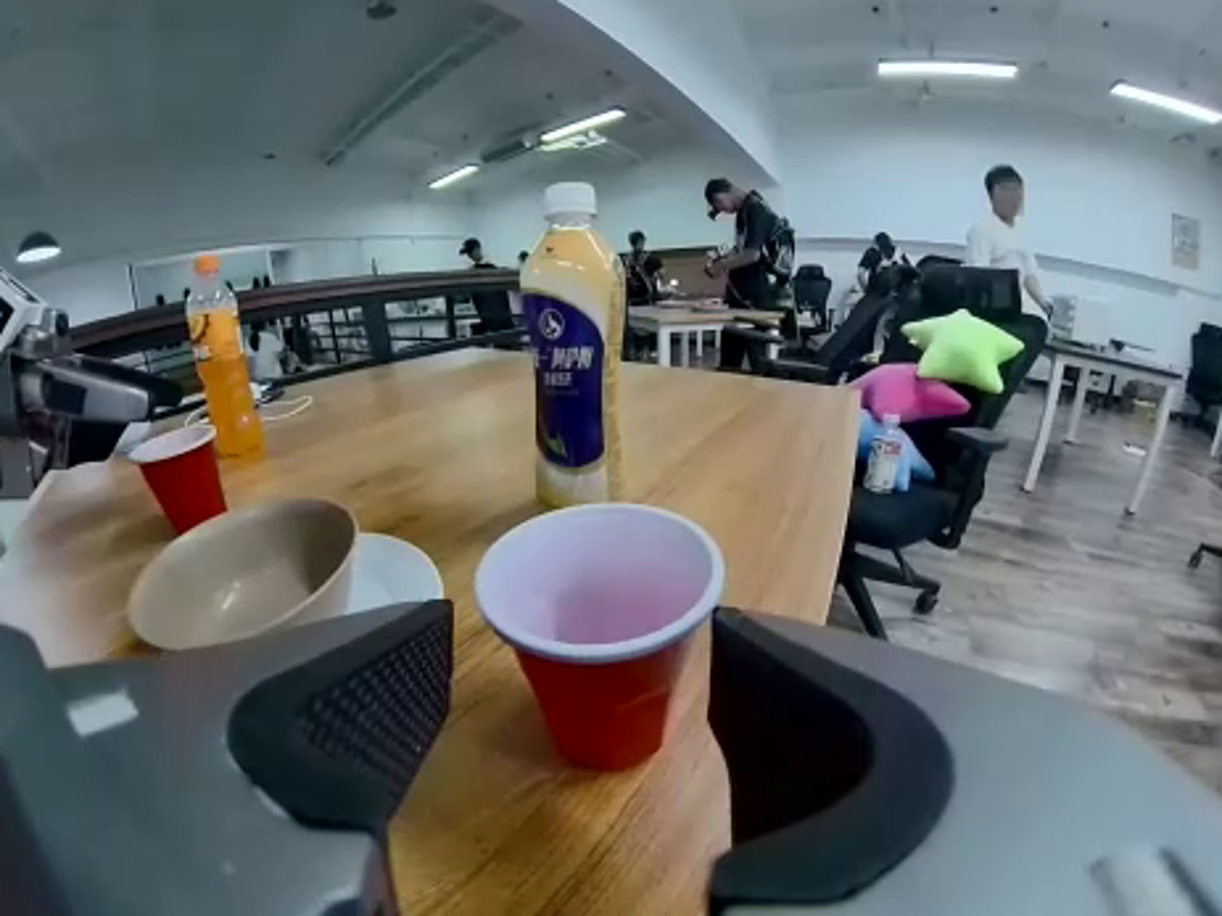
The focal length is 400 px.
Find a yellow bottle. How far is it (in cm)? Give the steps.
Position in the image: (571, 381)
Edge pixels: (530, 347), (622, 340)
Apparent size = sqrt((622 - 530)^2 + (347 - 340)^2) = 92 px
True size: about 5.5 cm
Depth = focal length * true size / apparent size = 400 * 5.5 / 92 = 23.9 cm
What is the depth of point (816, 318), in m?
4.28
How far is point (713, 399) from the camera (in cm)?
55.9
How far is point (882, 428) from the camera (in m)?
0.84
